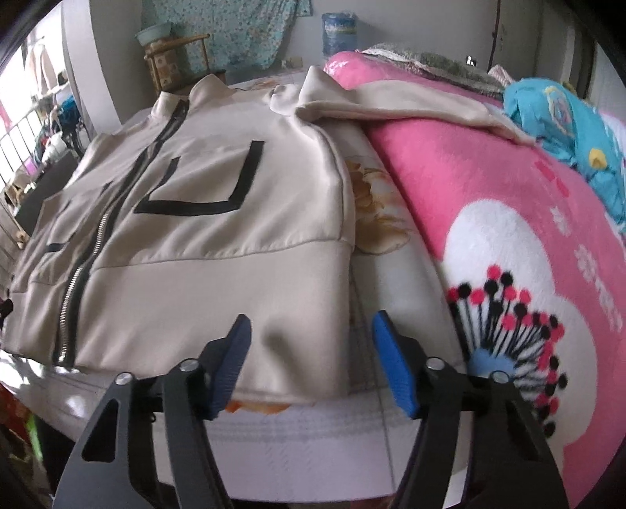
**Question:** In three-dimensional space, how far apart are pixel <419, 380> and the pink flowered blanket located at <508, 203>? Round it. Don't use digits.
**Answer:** eighteen centimetres

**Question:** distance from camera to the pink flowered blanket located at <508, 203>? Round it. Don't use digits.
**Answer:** fifteen centimetres

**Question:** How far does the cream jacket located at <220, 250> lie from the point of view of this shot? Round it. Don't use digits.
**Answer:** seventeen centimetres

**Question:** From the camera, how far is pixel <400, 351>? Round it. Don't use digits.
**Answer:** eight centimetres

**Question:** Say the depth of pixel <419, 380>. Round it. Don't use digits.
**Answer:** seven centimetres

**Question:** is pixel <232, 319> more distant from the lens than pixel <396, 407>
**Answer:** yes

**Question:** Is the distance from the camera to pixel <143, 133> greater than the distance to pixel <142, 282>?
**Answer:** yes

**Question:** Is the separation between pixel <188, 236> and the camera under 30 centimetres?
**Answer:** yes

